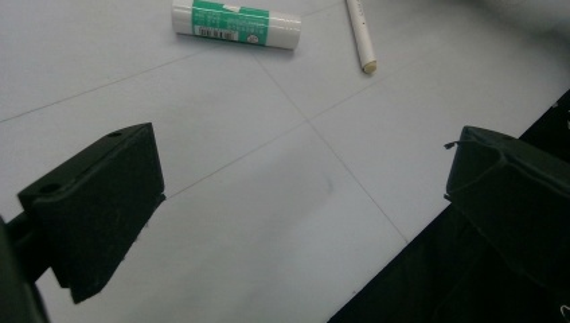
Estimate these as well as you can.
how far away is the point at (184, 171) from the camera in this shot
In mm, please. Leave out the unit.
175
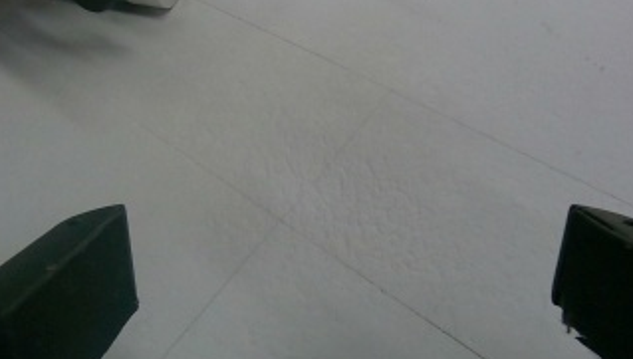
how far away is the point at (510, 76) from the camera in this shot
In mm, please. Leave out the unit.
227
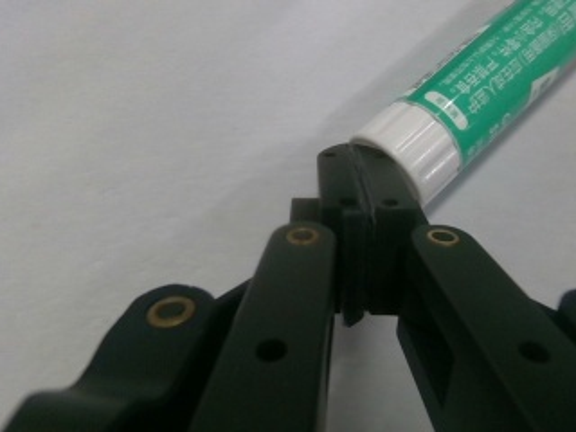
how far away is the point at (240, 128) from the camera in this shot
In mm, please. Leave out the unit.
110
